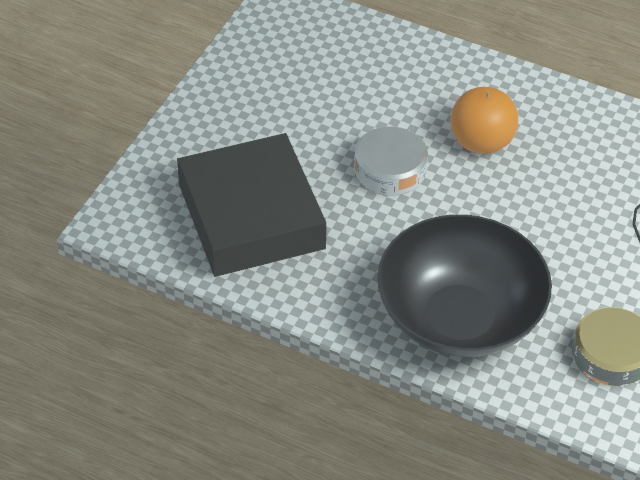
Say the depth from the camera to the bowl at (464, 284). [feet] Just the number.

6.0

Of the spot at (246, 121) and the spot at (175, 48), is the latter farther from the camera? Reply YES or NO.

YES

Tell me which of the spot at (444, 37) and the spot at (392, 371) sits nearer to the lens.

spot at (392, 371)

